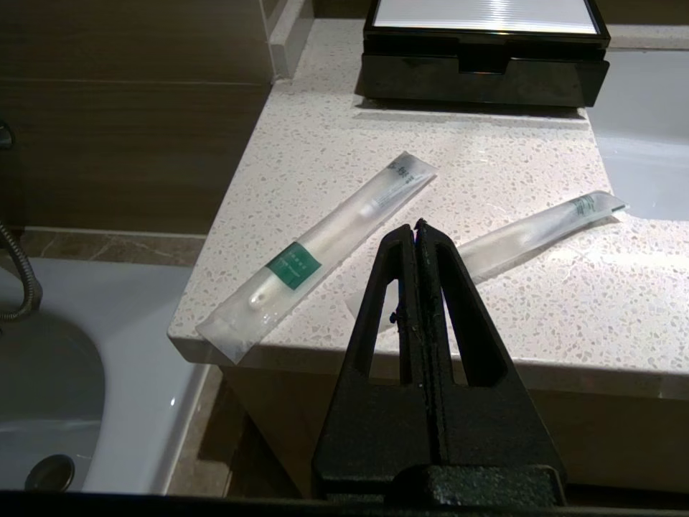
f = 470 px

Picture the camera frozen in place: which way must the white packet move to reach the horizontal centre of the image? right
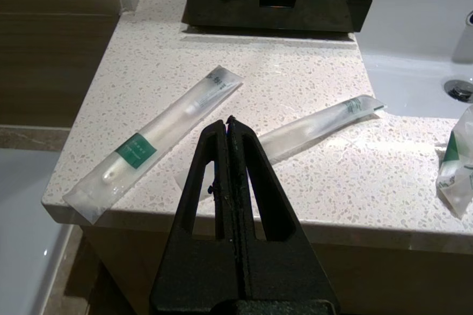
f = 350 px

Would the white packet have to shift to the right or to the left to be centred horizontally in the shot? right
